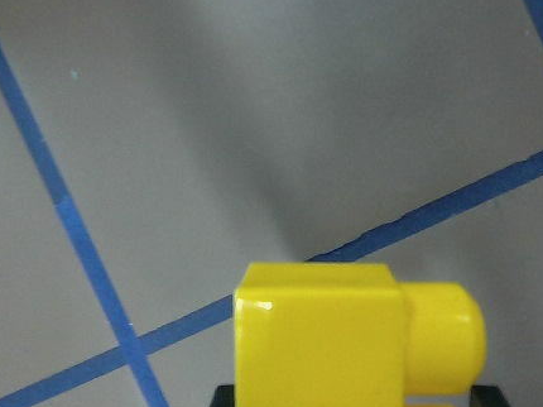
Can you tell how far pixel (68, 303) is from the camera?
30.2 centimetres.

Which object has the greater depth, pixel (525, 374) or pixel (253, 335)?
Pixel (525, 374).

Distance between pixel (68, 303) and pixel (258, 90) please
14.3 centimetres.

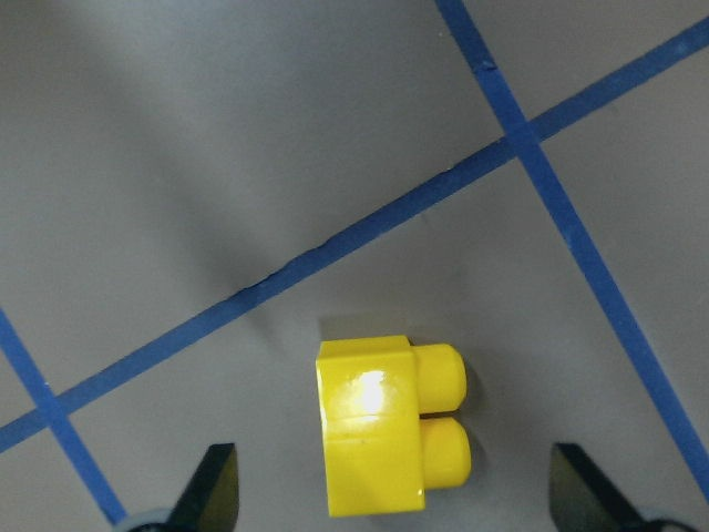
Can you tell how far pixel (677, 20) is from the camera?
20.7 centimetres.

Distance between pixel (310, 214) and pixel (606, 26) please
14.3 centimetres.

